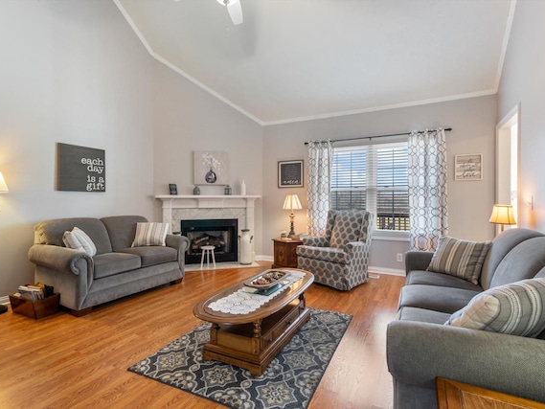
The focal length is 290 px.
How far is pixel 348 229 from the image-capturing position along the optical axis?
436 centimetres

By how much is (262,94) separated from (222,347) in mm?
3992

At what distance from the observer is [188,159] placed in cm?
492

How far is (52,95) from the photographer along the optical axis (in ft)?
11.2

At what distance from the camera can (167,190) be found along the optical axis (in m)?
4.77

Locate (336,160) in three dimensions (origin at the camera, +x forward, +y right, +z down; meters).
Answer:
(5.10, 1.12, -0.77)

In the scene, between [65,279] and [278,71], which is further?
[278,71]

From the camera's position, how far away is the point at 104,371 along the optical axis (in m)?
1.93

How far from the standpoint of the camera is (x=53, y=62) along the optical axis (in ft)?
11.2

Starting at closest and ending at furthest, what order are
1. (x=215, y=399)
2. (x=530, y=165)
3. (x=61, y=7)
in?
(x=215, y=399)
(x=530, y=165)
(x=61, y=7)

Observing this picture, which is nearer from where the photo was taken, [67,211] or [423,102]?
[67,211]

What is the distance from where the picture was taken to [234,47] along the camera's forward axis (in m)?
3.91

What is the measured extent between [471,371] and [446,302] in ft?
3.54

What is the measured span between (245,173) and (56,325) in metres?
3.65

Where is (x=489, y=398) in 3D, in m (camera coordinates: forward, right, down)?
(0.91, 0.66, 0.59)

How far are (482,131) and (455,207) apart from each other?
1095 mm

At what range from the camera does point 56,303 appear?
291 centimetres

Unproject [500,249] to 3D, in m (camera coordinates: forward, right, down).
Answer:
(2.33, 1.78, 0.35)

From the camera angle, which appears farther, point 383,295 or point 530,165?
point 383,295

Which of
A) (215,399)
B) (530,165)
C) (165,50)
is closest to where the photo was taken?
(215,399)

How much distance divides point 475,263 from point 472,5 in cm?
252

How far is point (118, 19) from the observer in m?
4.08

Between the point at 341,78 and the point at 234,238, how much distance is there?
10.5 feet
